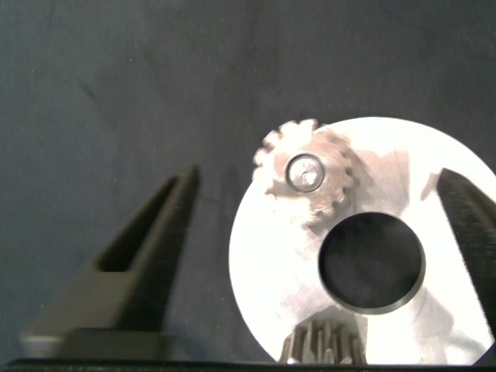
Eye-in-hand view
Operator: How far do you reckon the flat white disc seen at [269, 279] is from the pin seen at [304, 173]? A rough figure will do.
Robot: About 2 in.
Operator: What's the distance to the pin seen at [304, 173] from the camera position? A rough figure will do.
Robot: About 6 in.
Operator: How far from the camera would you say the flat white disc seen at [269, 279] is? A rough figure will do.
Robot: About 6 in.
